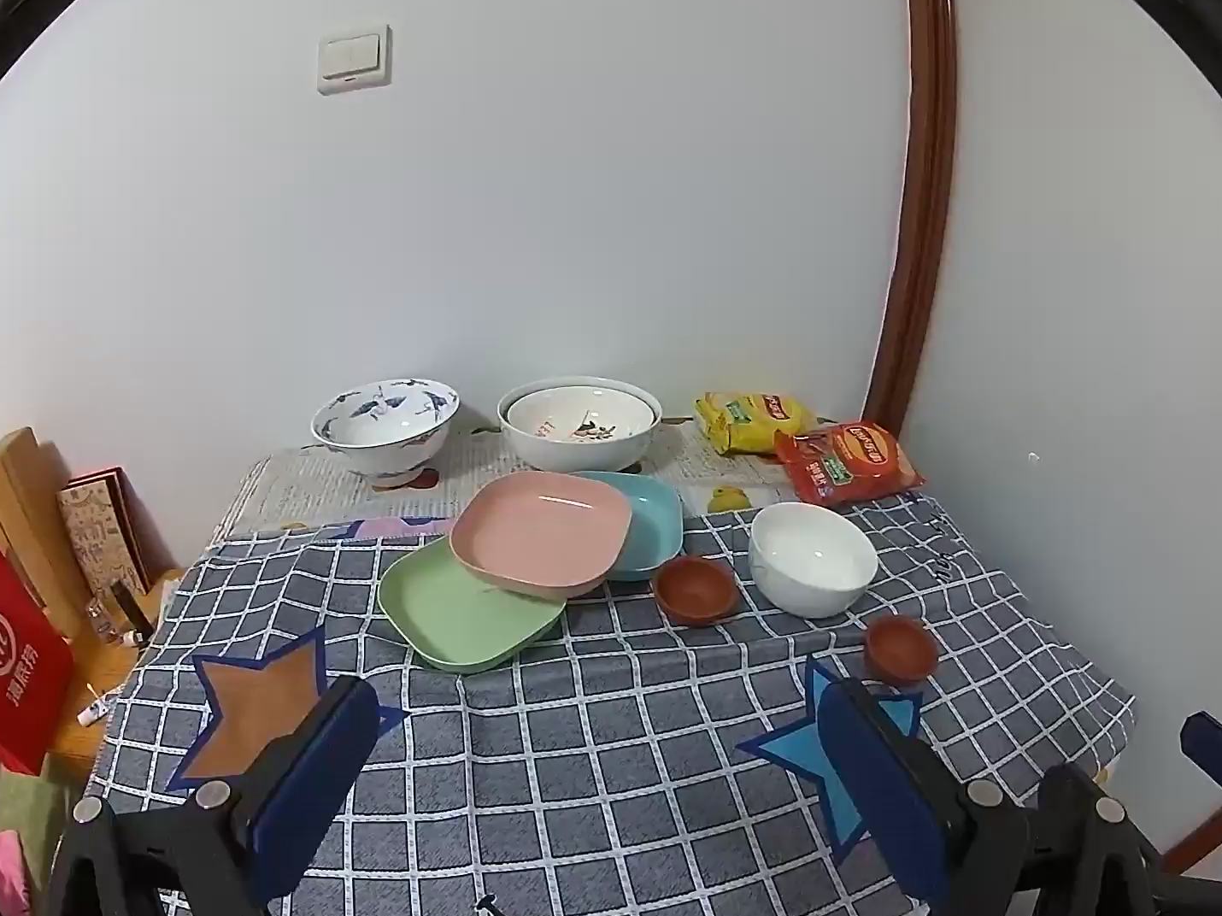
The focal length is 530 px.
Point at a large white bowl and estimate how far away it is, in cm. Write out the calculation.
Location: (563, 425)
Edges: (501, 424), (658, 424)
Apparent span = 658 − 501 = 157 px
Physical span ≈ 19.0 cm
Distance = focal length × physical span / apparent span = 530 × 19.0 / 157 = 64.1 cm
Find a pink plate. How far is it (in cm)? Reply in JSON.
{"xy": [534, 533], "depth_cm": 47.1}
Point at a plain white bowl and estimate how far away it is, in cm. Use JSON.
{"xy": [810, 560], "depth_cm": 48.0}
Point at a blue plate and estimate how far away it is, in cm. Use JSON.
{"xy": [658, 518], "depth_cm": 53.8}
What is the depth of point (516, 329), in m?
0.651
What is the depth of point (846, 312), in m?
0.724
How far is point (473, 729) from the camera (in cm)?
34.0
